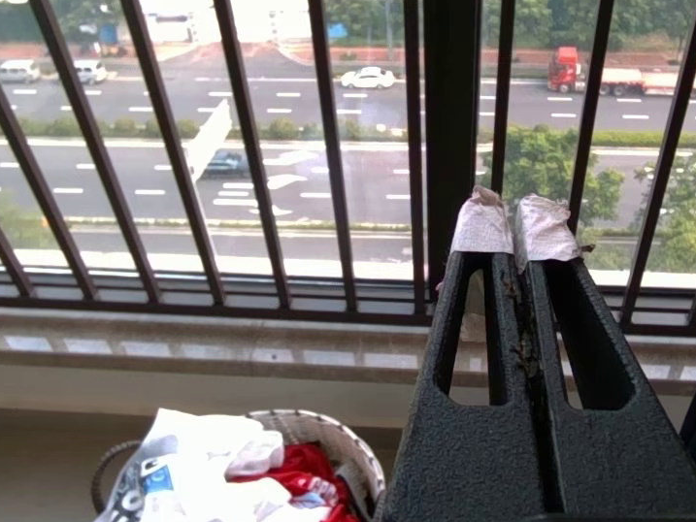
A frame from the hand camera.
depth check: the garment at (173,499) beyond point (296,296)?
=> no
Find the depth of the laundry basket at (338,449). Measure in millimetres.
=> 975 millimetres
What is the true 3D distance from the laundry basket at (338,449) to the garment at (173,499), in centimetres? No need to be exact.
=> 25 centimetres
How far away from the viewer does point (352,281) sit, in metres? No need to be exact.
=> 1.15 metres
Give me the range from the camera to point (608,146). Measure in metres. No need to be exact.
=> 0.90 metres
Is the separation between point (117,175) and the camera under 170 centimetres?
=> yes
